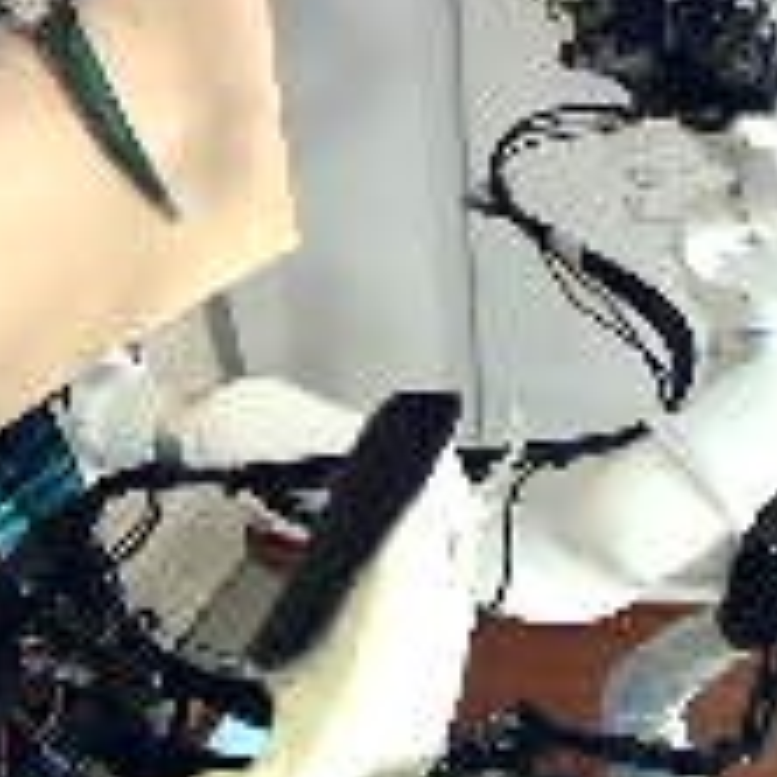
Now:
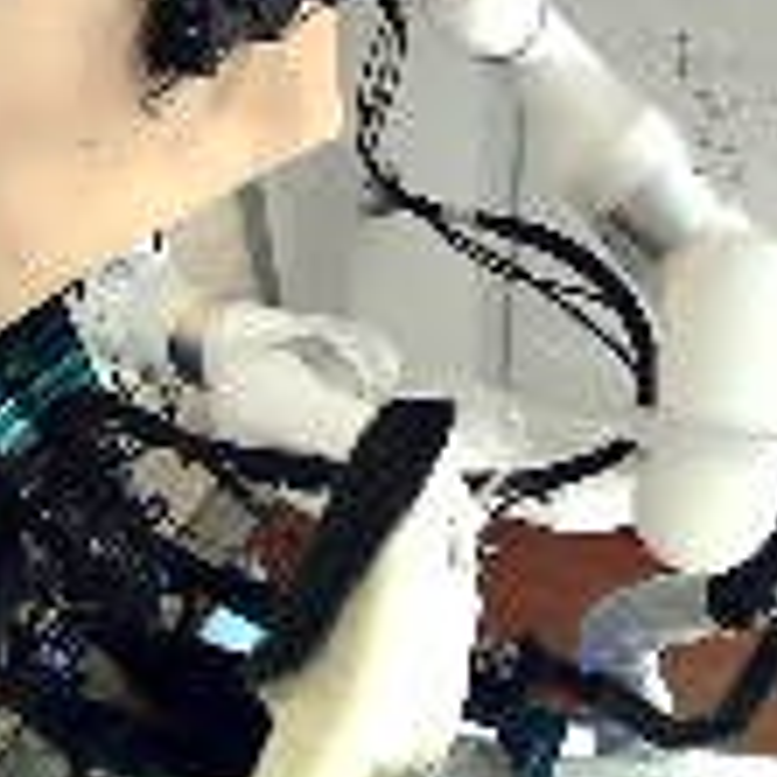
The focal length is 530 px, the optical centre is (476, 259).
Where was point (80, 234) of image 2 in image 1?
[65, 340]
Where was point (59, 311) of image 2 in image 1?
[48, 417]
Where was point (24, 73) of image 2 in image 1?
[10, 195]
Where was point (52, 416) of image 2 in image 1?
[43, 521]
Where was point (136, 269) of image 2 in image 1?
[117, 379]
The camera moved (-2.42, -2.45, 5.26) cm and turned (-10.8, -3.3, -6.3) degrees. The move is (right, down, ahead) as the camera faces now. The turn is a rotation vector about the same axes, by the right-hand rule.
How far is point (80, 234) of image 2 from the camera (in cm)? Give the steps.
Same point in image 1: (65, 340)
Lens distortion: too large to triangulate
Estimated depth ≈ 40.4 cm
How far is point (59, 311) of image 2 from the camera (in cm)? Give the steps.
Same point in image 1: (48, 417)
Lens distortion: too large to triangulate
Estimated depth ≈ 42.7 cm
